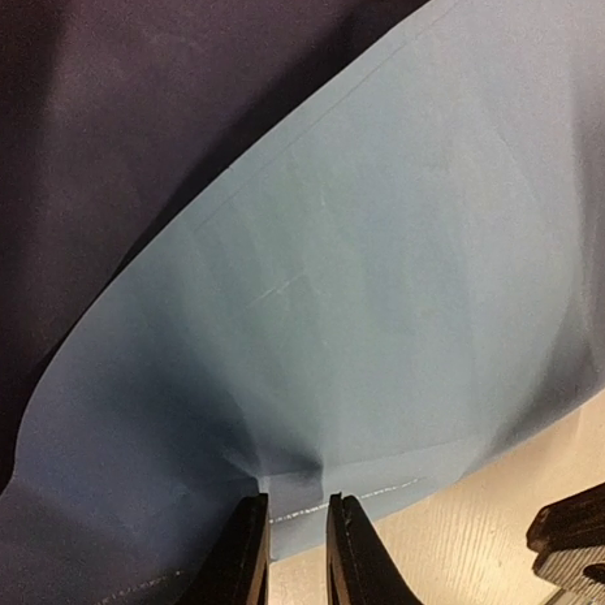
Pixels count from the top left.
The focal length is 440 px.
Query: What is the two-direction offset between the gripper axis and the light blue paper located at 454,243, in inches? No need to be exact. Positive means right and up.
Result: [2, 2]
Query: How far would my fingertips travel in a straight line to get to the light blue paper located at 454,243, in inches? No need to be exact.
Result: 3
